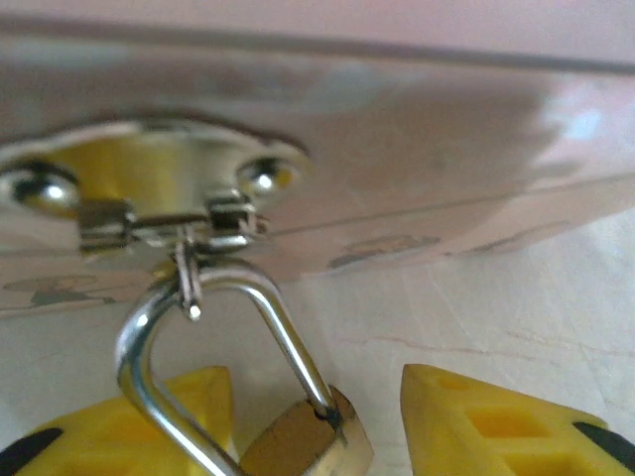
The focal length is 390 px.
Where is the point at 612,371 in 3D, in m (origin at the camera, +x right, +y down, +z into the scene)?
(0.101, 0.044, 0.130)

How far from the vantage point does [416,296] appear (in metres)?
0.118

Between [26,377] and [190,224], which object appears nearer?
[190,224]

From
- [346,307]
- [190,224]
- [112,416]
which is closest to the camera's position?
[190,224]

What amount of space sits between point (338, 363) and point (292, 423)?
26mm

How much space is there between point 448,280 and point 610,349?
65mm

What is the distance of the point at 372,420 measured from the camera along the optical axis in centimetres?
10.3

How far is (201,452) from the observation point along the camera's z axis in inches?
2.36

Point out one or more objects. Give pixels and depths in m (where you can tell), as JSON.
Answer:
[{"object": "pink tin", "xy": [397, 130]}, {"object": "brass padlock", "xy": [303, 447], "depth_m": 0.076}]

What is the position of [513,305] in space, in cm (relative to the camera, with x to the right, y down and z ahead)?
(6.6, 2.2, 12.7)

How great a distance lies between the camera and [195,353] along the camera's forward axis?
96 millimetres

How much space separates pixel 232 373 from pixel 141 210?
65 millimetres

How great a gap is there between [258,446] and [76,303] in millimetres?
50

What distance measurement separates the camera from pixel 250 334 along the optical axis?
101mm

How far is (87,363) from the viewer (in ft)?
0.292

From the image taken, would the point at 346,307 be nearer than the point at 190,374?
No

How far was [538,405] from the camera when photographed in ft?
0.228

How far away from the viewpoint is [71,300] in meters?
0.080
